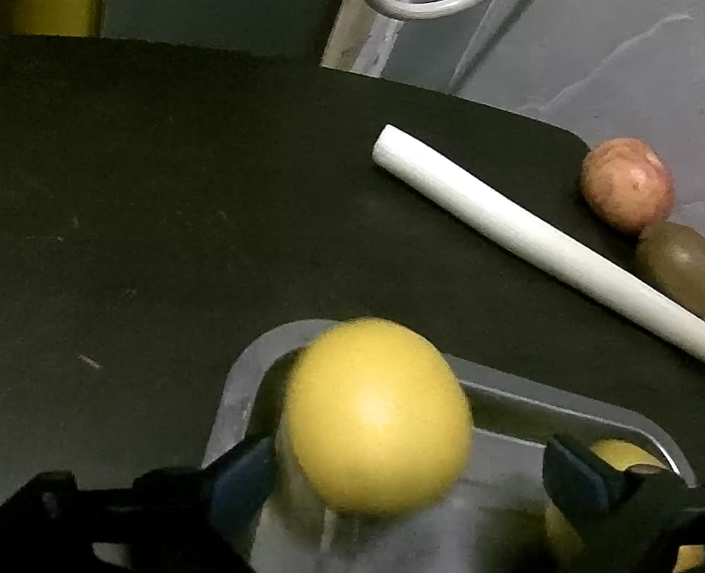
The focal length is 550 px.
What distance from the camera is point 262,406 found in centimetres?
18.3

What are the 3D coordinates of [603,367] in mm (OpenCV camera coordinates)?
(130, 42, 262)

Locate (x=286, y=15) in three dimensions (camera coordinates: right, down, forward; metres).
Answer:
(-0.131, -0.496, 0.918)

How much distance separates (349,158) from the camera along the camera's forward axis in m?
0.298

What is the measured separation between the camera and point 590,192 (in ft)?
1.124

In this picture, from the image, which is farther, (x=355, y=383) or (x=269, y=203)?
(x=269, y=203)

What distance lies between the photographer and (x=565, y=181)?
1.198 ft

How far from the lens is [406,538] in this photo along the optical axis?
0.177m

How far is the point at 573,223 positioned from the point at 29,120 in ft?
1.081

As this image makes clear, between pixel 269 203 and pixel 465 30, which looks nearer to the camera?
pixel 269 203

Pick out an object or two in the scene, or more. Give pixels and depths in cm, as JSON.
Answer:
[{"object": "red apple", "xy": [627, 183], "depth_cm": 32.0}, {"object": "white hose", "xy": [415, 10], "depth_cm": 49.1}, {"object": "kiwi", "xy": [680, 267], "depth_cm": 28.6}, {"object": "white leek stalk", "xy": [553, 245], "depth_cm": 27.8}, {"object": "metal tray", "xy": [246, 382], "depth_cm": 18.3}, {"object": "yellow lemon", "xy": [379, 415], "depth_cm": 13.9}]

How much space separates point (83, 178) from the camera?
0.763 feet

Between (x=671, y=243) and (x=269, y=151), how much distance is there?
0.238m

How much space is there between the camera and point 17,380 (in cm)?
16.9

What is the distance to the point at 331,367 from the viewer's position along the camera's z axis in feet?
0.490

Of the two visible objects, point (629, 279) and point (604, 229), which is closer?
point (629, 279)

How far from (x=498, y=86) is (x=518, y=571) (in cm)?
51.6

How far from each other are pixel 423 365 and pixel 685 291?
0.224m
